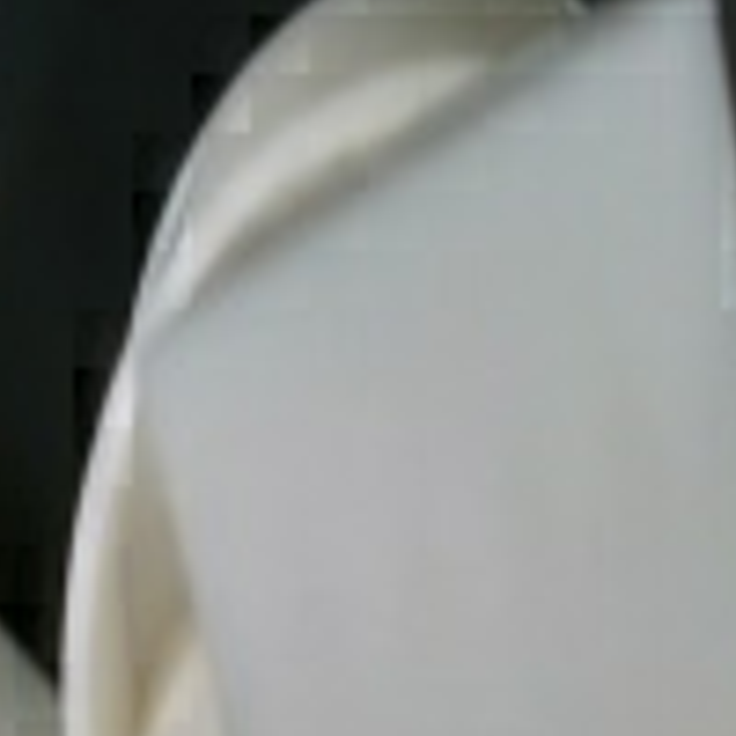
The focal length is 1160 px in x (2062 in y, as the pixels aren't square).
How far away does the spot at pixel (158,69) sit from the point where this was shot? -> The camera is 6.5 inches from the spot at pixel (158,69).
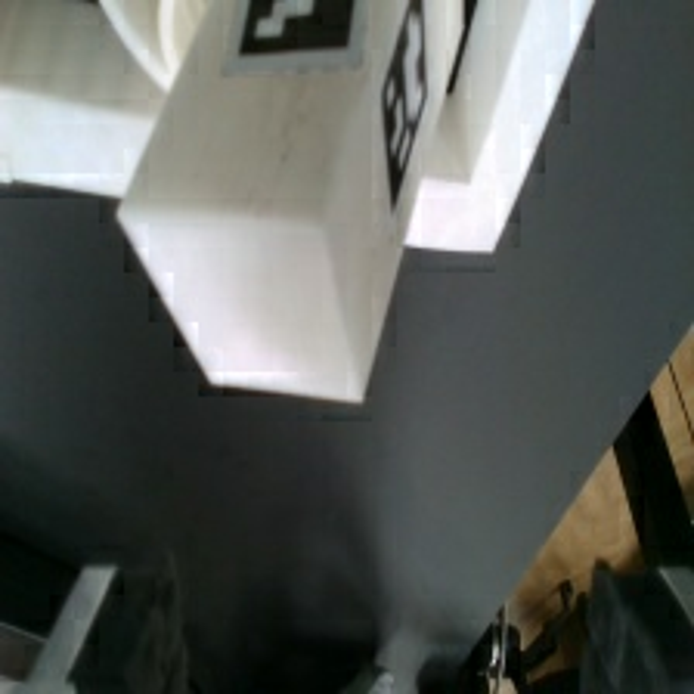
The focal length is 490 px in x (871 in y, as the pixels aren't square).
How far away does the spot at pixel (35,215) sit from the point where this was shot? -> The camera is 8.0 inches from the spot at pixel (35,215).
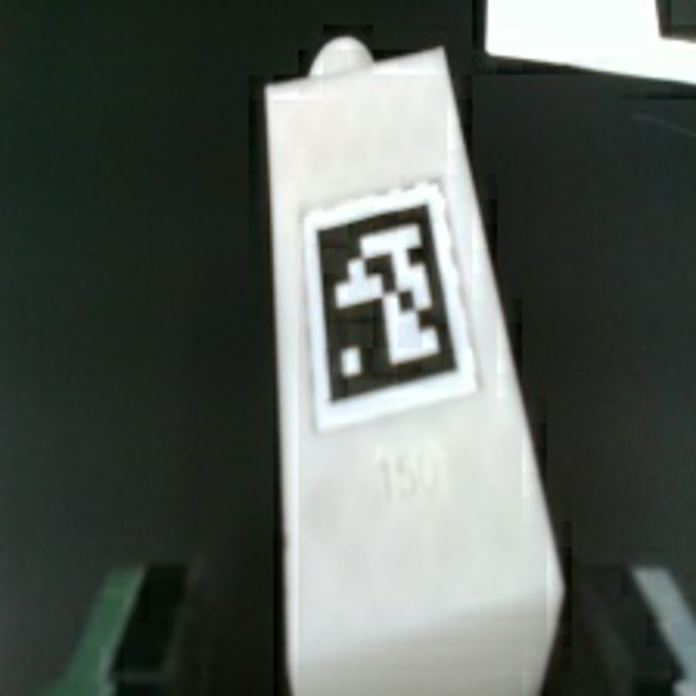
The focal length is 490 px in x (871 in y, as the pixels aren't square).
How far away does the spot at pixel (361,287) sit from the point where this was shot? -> The camera is 3.2 inches from the spot at pixel (361,287).
